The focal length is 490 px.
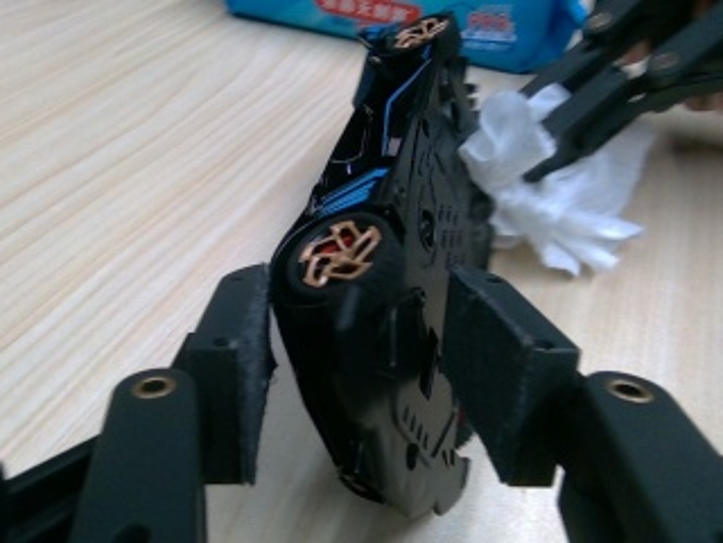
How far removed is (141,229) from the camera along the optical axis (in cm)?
17.5

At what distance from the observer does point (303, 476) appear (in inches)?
4.96

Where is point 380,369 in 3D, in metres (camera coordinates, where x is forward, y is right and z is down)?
(0.082, 0.003, 0.016)

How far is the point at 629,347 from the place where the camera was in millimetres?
166

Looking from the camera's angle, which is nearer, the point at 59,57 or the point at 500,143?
the point at 500,143

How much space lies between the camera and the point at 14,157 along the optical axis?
0.194m

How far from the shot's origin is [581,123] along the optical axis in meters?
0.157

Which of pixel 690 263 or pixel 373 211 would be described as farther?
pixel 690 263

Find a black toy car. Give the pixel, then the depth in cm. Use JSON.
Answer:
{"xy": [380, 204], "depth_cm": 9.2}

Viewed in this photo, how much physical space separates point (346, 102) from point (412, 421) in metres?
0.193

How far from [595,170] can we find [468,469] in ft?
0.360

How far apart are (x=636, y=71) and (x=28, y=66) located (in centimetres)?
27.6

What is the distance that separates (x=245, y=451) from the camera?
7.2 cm

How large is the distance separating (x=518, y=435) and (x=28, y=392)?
0.130 meters

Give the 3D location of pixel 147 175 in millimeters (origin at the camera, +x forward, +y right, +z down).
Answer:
(195, -88, -40)

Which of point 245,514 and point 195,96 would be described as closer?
point 245,514

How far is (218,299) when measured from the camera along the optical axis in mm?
82

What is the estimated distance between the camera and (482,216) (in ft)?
0.504
